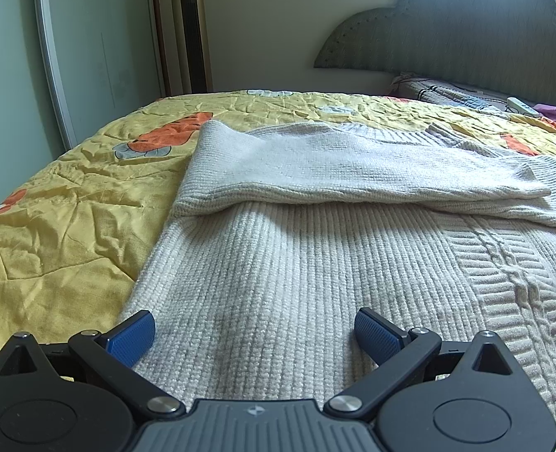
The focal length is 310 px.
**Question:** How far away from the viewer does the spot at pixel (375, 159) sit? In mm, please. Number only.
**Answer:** 268

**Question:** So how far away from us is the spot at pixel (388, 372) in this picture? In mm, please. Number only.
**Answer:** 71

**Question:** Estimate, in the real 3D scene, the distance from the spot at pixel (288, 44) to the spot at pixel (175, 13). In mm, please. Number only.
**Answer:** 525

